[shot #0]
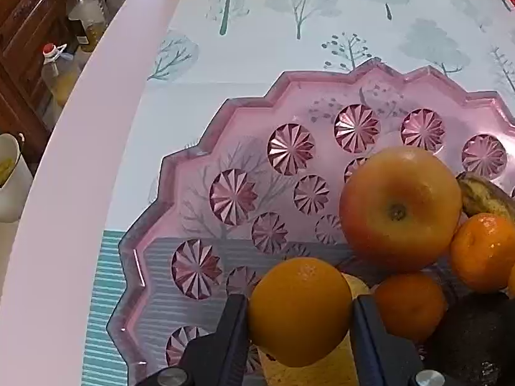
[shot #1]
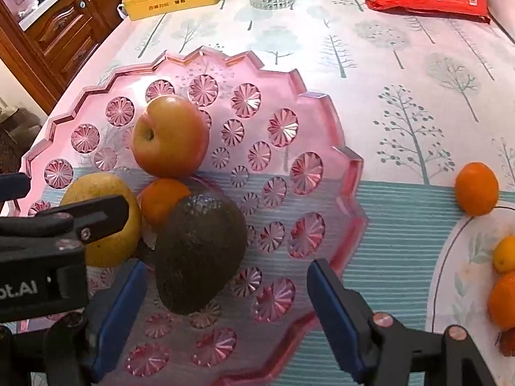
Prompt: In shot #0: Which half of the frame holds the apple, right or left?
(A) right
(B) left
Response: A

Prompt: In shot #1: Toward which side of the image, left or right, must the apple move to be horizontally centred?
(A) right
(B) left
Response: A

